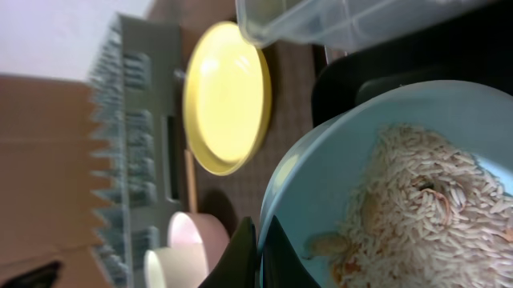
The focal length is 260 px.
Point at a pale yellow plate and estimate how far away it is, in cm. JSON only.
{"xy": [227, 98], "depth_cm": 33.6}
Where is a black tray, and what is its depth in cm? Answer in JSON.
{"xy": [460, 50], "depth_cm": 14.8}
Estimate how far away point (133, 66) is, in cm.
42.2
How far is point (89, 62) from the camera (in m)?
0.828
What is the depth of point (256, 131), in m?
0.290
